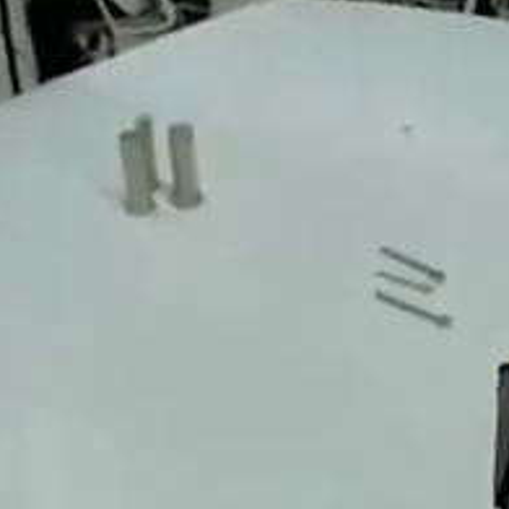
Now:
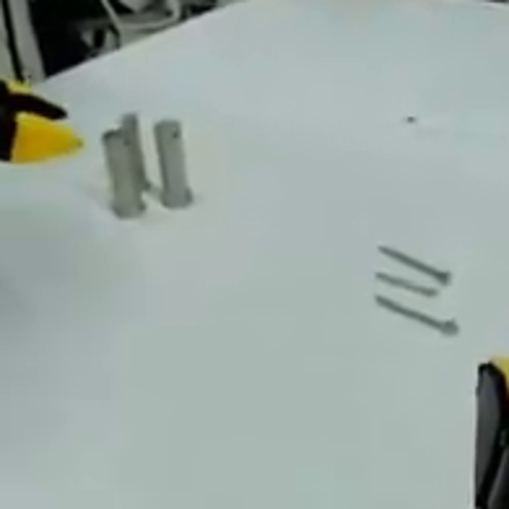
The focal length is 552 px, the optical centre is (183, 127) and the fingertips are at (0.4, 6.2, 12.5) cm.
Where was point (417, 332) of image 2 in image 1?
[413, 325]
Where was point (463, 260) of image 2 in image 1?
[455, 263]
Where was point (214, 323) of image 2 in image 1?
[223, 315]
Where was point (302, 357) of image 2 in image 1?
[308, 347]
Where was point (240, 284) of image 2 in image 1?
[247, 280]
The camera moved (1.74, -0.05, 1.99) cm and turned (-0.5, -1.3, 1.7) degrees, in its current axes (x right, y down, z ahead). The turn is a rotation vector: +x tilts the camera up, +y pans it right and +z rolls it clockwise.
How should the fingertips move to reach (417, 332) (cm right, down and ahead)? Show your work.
Same point in image 1: (413, 325)
Lens distortion: too large to triangulate
Estimated depth ≈ 26.2 cm
Right of the camera ≈ 12.5 cm
Down from the camera ≈ 11.0 cm
From the fingertips = (right, down, depth) − fingertips = (12.5, 11.0, 26.2) − (0.4, 6.2, 12.5) = (12.1, 4.8, 13.7) cm
Between the fingers? no
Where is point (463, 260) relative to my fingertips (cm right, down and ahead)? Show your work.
Same point in image 1: (455, 263)
Lens distortion: too large to triangulate
Estimated depth ≈ 30.6 cm
Right of the camera ≈ 17.4 cm
Down from the camera ≈ 8.3 cm
From the fingertips = (right, down, depth) − fingertips = (17.4, 8.3, 30.6) − (0.4, 6.2, 12.5) = (17.0, 2.1, 18.1) cm
Between the fingers? no
